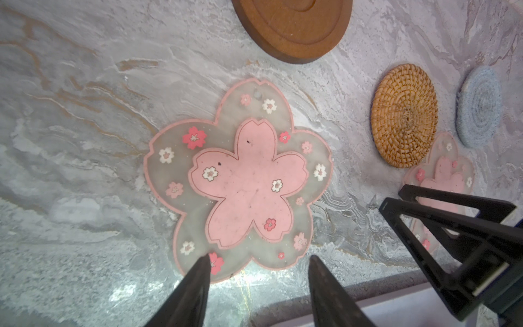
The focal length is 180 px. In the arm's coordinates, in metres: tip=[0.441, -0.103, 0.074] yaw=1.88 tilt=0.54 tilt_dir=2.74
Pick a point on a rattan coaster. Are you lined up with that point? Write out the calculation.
Rattan coaster: pixel (404, 115)
Where the gripper would land: (234, 223)
Offset right in the image ≈ 0.192 m
Offset up in the image ≈ 0.090 m
Image right, in the arm's axes = (cos(yaw), sin(yaw)) = (cos(1.88), sin(1.88)) = (-0.304, 0.953)
Image up, in the arm's axes = (-sin(yaw), cos(yaw)) = (-0.953, -0.304)
Move = offset right × image right + offset up × image up = 0.192 × (-0.304, 0.953) + 0.090 × (-0.953, -0.304) = (-0.144, 0.156) m
Goal = tip + move = (0.441, -0.103) + (-0.144, 0.156) = (0.297, 0.053) m
Distance to move = √((-0.144)² + 0.156²) = 0.212 m
Lined up (within 0.02 m)? 0.212 ≥ 0.02, so no
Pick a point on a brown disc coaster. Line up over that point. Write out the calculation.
Brown disc coaster: pixel (297, 30)
Where the gripper would land: (234, 223)
Offset right in the image ≈ 0.051 m
Offset up in the image ≈ 0.144 m
Image right, in the arm's axes = (cos(yaw), sin(yaw)) = (cos(1.88), sin(1.88)) = (-0.304, 0.953)
Image up, in the arm's axes = (-sin(yaw), cos(yaw)) = (-0.953, -0.304)
Move = offset right × image right + offset up × image up = 0.051 × (-0.304, 0.953) + 0.144 × (-0.953, -0.304) = (-0.153, 0.005) m
Goal = tip + move = (0.441, -0.103) + (-0.153, 0.005) = (0.288, -0.098) m
Distance to move = √((-0.153)² + 0.005²) = 0.153 m
Lined up before the move (within 0.02 m)? 0.153 ≥ 0.02, so no
